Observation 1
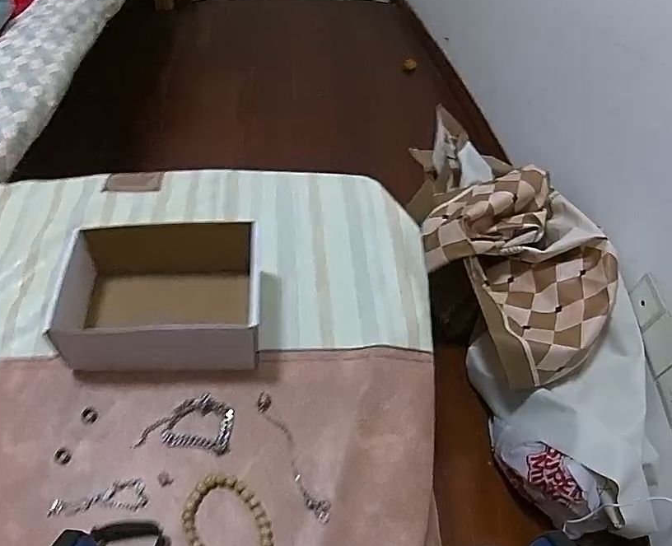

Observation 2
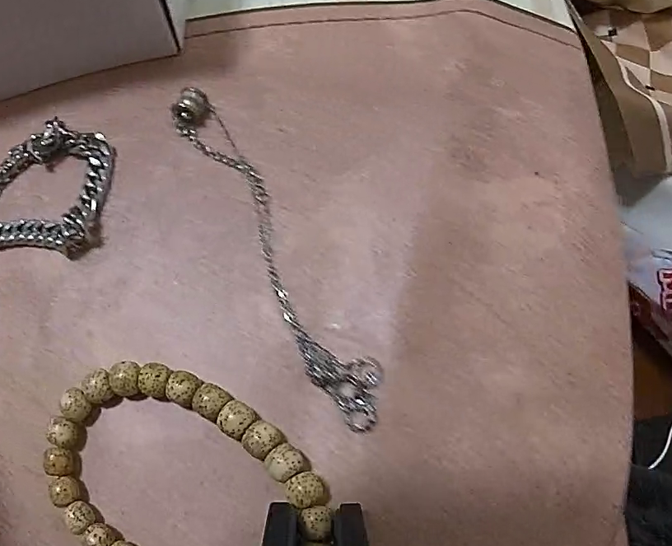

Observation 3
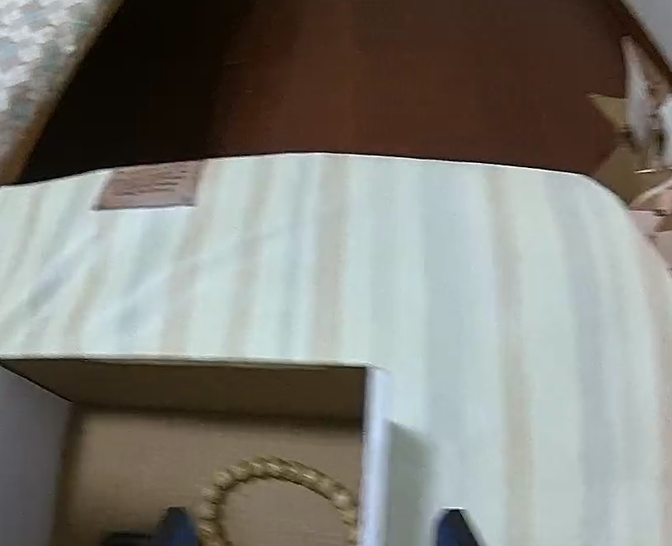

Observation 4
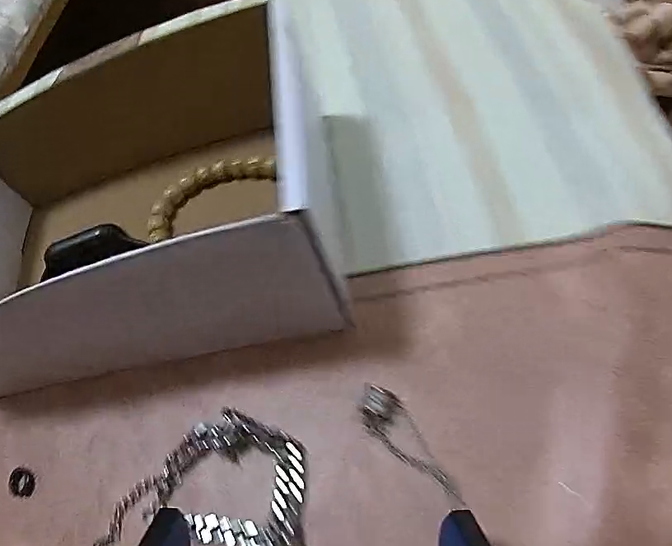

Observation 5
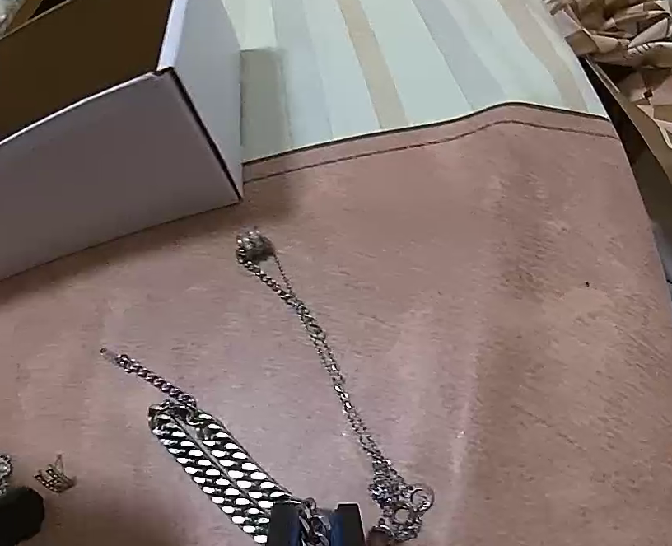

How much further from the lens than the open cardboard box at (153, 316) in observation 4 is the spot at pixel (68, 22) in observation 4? Approximately 133.4 cm.
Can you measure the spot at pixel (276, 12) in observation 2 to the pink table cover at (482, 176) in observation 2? Approximately 10.2 cm.
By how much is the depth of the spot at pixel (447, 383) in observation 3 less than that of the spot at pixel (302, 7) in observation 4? 6.5 cm.
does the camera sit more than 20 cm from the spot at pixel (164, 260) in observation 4 No.
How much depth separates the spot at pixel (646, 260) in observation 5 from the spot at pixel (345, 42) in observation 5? Approximately 8.4 cm.
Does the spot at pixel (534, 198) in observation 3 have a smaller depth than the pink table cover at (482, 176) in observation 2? No.
